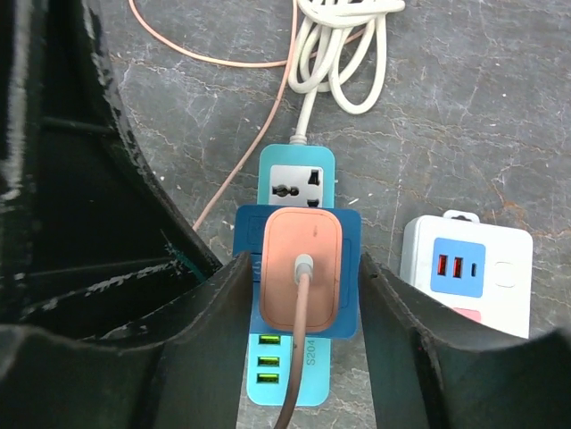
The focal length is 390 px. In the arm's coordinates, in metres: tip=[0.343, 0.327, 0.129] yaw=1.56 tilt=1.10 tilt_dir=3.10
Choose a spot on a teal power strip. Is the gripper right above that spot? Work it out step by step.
Teal power strip: at (268, 373)
Where the gripper would land: (305, 259)
Gap right in the picture ≈ -0.016 m
Gap up in the picture ≈ -0.057 m
Picture right, in the arm's axes = (cos(yaw), sin(yaw)) = (cos(1.56), sin(1.56)) = (0.011, 1.000)
Picture up, in the arm's axes = (-sin(yaw), cos(yaw)) = (-1.000, 0.011)
Move = gap right · picture right + gap up · picture up = -0.016 · (0.011, 1.000) + (-0.057) · (-1.000, 0.011) = (0.057, -0.017) m
New position = tip + move = (0.343, 0.327) + (0.057, -0.017) = (0.400, 0.310) m
Length of the move = √(0.057² + (-0.017)²) = 0.059 m
Lined up (within 0.02 m)? 0.059 ≥ 0.02, so no
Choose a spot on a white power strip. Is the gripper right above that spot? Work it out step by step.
White power strip: at (467, 256)
Where the gripper would land: (305, 259)
Gap right in the picture ≈ 0.107 m
Gap up in the picture ≈ 0.011 m
Picture right, in the arm's axes = (cos(yaw), sin(yaw)) = (cos(1.56), sin(1.56)) = (0.011, 1.000)
Picture up, in the arm's axes = (-sin(yaw), cos(yaw)) = (-1.000, 0.011)
Move = gap right · picture right + gap up · picture up = 0.107 · (0.011, 1.000) + 0.011 · (-1.000, 0.011) = (-0.010, 0.107) m
New position = tip + move = (0.343, 0.327) + (-0.010, 0.107) = (0.333, 0.434) m
Length of the move = √((-0.010)² + 0.107²) = 0.107 m
Lined up (within 0.02 m)? 0.107 ≥ 0.02, so no
